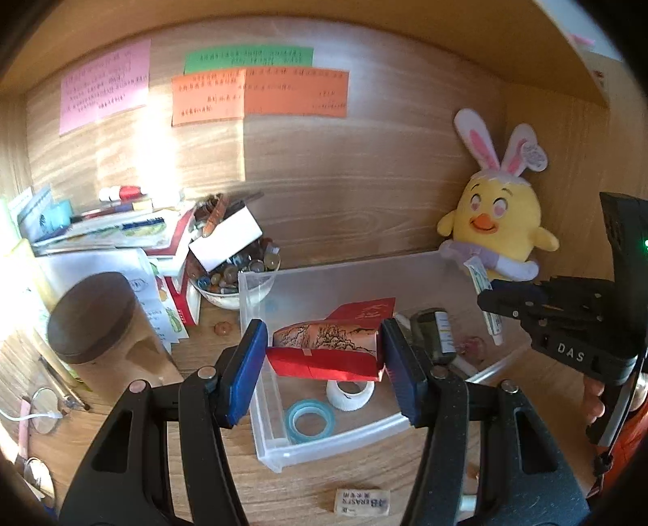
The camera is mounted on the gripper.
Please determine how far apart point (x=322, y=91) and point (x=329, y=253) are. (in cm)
I get 23.1 cm.
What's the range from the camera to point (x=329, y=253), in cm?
Close to 37.7 cm.
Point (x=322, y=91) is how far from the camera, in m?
0.246 m.
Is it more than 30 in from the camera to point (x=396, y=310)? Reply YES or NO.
NO.
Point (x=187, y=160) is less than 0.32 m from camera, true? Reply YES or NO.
YES.
